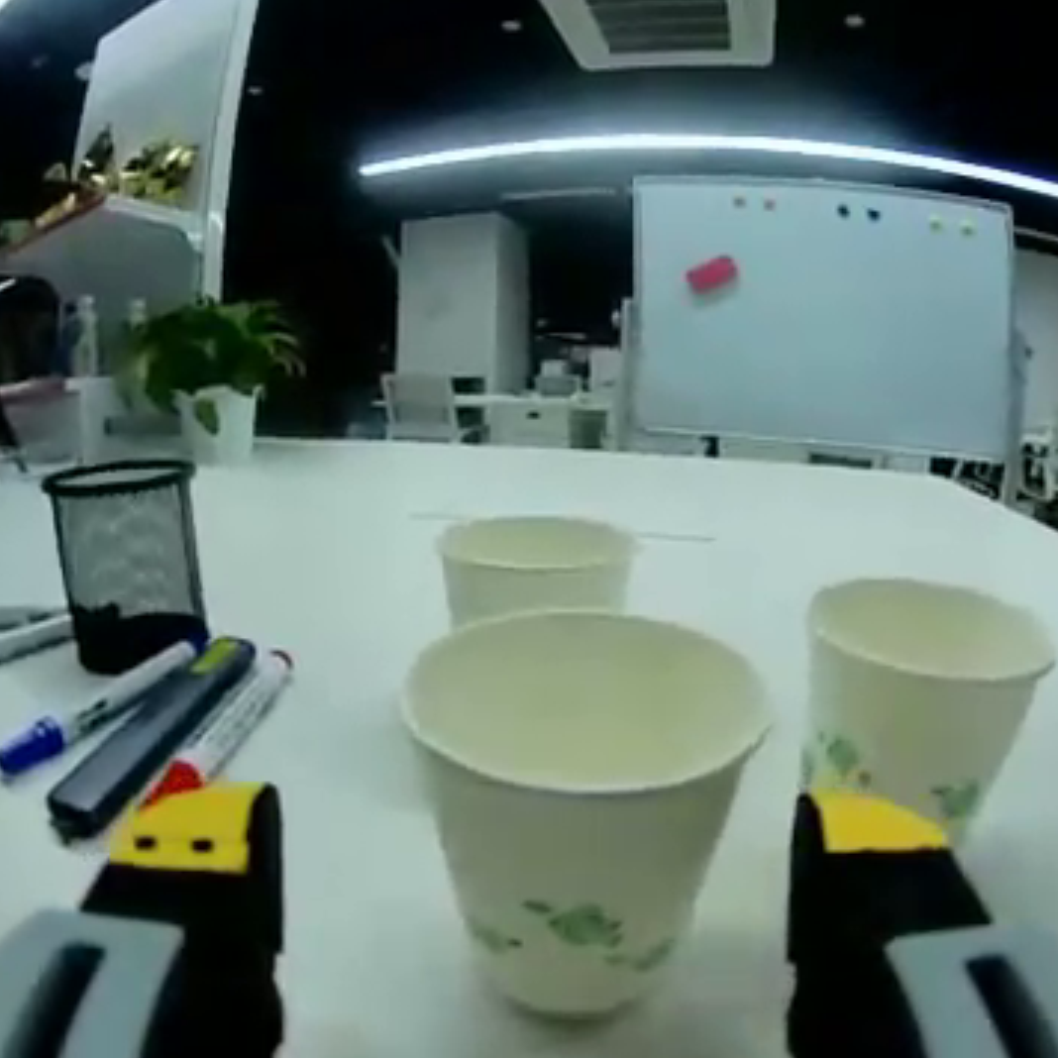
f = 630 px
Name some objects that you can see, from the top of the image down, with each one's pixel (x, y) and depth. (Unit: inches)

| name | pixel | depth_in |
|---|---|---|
| whiteboard | [809, 313] | 47.9 |
| green potted plant | [206, 364] | 36.7 |
| office chair | [423, 408] | 140.1 |
| white cabinet | [536, 426] | 132.0 |
| black mesh pen holder | [126, 533] | 9.7 |
| white paper cup | [491, 569] | 7.5 |
| white paper cup | [922, 693] | 4.5 |
| white paper cup | [583, 768] | 5.7 |

